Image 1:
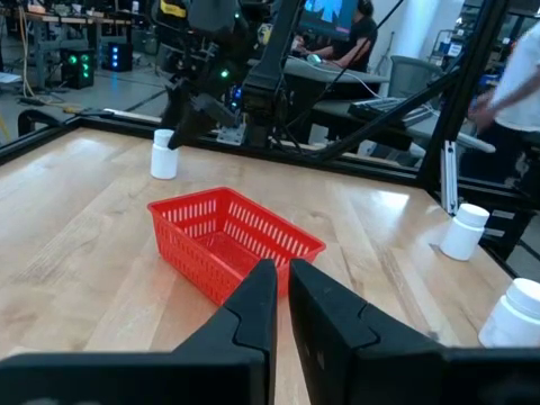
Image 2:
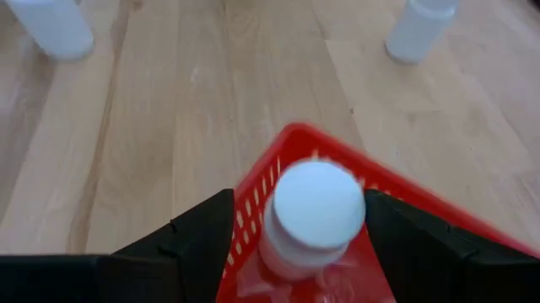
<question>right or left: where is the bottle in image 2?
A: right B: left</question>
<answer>A: right</answer>
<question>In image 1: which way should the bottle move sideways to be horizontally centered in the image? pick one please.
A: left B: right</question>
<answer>A: left</answer>
